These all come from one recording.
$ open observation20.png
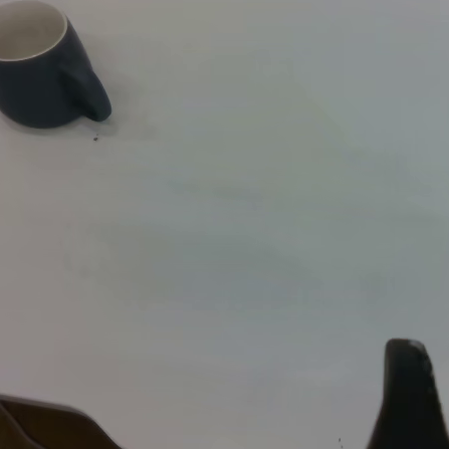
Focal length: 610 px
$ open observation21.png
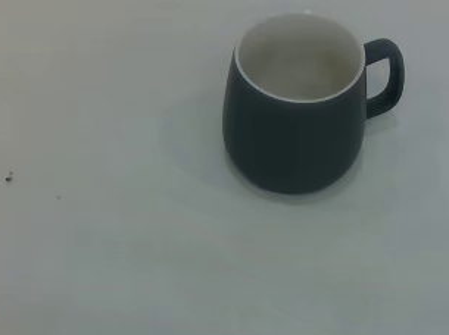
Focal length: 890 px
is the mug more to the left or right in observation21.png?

right

